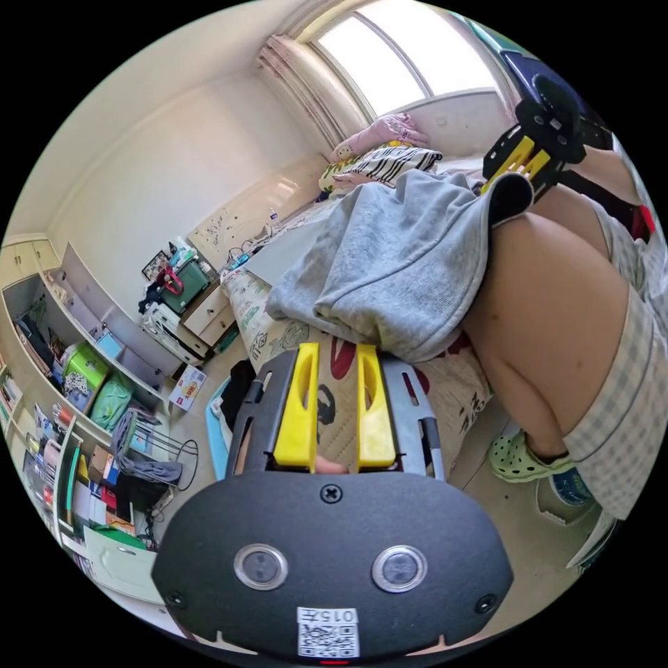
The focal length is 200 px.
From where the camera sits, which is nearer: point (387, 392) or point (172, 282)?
point (387, 392)

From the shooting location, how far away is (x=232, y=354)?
1.72 meters

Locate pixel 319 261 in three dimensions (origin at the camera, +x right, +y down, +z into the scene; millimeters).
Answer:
(-31, -143, 337)

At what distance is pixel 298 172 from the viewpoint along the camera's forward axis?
2.02 m

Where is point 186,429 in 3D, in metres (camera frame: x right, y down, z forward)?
(-1.306, 0.780, 1.297)

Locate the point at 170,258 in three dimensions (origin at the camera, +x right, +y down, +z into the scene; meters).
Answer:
(-1.826, -0.901, 1.571)

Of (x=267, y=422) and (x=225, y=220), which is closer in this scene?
(x=267, y=422)

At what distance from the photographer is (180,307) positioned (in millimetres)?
1662

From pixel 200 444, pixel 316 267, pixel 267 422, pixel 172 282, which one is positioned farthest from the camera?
pixel 172 282

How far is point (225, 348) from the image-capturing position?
1851 mm

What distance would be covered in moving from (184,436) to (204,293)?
1359 millimetres

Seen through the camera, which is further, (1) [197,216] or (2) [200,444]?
(1) [197,216]

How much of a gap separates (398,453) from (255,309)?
605 mm

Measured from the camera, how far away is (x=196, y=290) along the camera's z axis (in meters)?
1.70

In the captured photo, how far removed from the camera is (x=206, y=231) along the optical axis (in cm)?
174.5

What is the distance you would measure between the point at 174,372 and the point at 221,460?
212.4 cm

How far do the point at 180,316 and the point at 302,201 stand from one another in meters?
2.06

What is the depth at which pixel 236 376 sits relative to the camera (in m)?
0.75

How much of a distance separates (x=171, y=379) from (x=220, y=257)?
1657 mm

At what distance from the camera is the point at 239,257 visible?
1.65 meters

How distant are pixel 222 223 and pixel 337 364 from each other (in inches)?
98.05

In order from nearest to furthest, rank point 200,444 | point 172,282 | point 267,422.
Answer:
point 267,422, point 200,444, point 172,282

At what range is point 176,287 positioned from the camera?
1.54 meters
